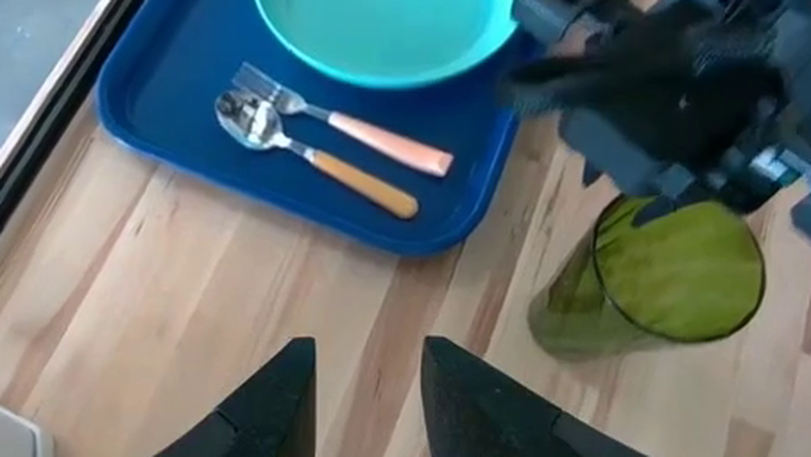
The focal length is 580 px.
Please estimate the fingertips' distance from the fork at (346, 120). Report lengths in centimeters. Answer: 41.8 cm
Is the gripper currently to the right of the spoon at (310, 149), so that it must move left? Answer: yes
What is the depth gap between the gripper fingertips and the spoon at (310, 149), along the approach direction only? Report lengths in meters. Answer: 0.403 m
